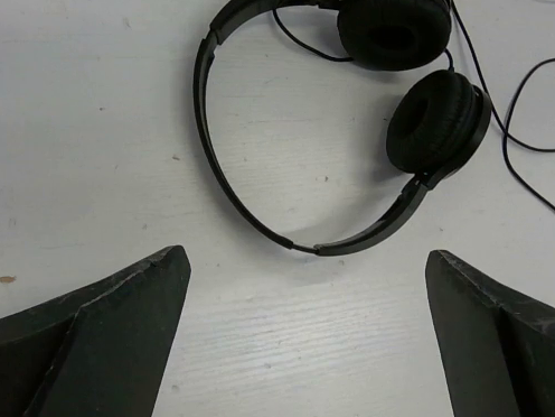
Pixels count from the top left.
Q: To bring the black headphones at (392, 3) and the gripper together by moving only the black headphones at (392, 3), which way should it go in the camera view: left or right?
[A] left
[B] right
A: [A]
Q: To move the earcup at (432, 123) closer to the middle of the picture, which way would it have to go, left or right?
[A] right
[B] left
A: [B]
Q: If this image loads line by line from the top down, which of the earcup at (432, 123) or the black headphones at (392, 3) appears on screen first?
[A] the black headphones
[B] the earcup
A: [A]
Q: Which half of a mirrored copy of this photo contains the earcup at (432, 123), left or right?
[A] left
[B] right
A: [A]
